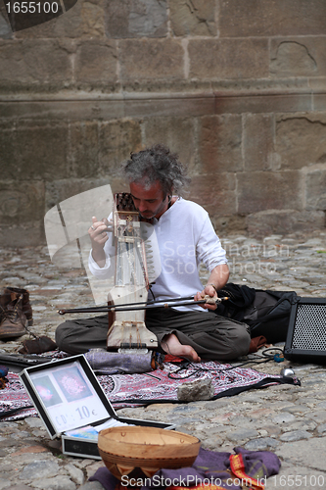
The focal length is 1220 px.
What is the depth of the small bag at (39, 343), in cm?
769.1
